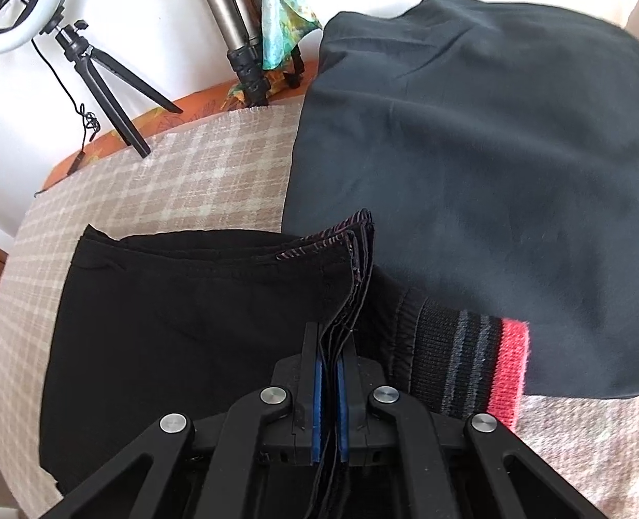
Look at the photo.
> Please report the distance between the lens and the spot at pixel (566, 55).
~10.7 cm
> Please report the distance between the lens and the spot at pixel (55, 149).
~49.5 cm
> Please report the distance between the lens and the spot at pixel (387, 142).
~14.3 cm
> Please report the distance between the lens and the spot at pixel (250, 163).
~25.5 cm
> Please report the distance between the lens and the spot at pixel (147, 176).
~30.2 cm
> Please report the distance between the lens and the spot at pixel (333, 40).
~19.2 cm
